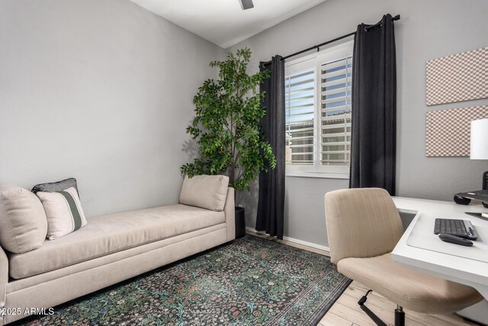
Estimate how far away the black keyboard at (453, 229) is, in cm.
103.6
